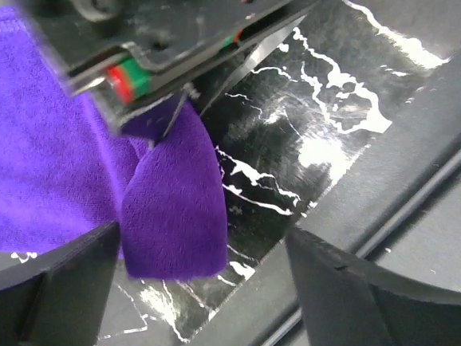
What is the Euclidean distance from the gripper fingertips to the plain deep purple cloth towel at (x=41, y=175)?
10.9 cm
